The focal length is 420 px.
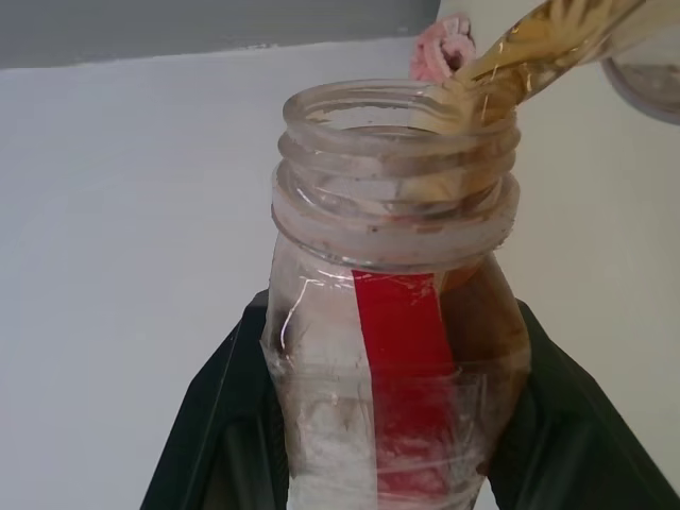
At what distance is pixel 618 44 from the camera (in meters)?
0.065

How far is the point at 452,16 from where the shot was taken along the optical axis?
58.2 cm

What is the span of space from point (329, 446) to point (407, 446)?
0.012 meters

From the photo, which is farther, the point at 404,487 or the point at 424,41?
the point at 424,41

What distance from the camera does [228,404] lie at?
0.200 ft

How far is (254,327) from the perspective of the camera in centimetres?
7.2

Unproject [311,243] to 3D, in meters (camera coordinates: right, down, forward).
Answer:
(-0.004, -0.002, 0.065)

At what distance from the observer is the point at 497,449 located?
70 mm

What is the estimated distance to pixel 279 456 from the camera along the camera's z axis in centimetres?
6.8

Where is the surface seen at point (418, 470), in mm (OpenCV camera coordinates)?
(12, 34, 66)

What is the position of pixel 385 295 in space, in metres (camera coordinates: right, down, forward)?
(0.007, 0.006, 0.063)

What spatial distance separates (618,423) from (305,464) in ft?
0.161

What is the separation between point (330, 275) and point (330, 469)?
0.032 metres

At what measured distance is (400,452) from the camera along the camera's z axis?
0.065 meters

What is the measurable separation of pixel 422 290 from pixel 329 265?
1.5cm

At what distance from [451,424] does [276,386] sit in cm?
2.7

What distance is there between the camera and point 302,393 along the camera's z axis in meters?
0.064

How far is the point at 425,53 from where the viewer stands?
0.595m
